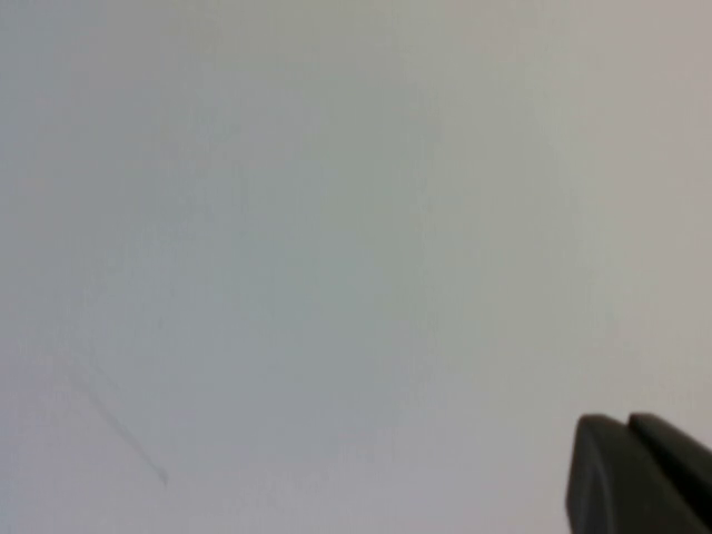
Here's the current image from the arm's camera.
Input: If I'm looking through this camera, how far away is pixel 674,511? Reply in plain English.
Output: I'd estimate 8.4 cm.
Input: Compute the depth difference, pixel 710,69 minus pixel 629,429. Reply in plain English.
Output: 30.9 cm more distance.
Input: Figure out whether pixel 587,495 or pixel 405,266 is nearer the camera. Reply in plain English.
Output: Looks like pixel 587,495.
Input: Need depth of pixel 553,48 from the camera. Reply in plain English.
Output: I'd estimate 41.2 cm.
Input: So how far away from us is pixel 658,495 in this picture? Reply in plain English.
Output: 8.8 cm from the camera.
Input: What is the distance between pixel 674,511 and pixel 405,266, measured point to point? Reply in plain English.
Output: Just about 33.9 cm.
